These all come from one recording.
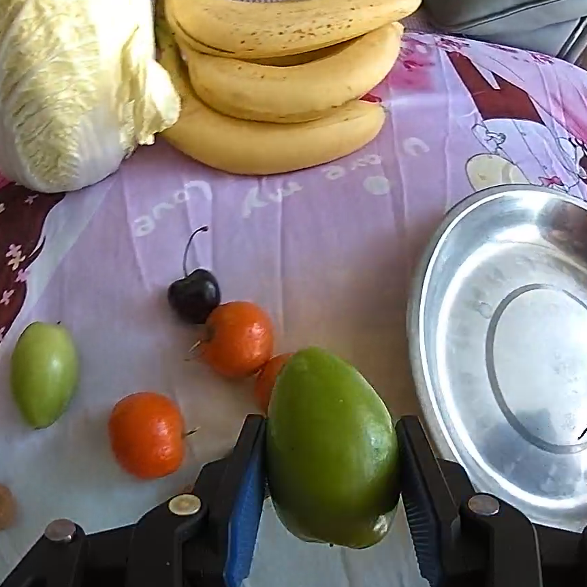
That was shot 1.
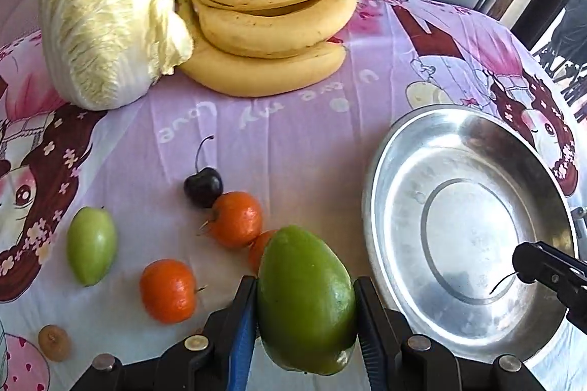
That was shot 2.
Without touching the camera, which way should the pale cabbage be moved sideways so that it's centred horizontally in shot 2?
right
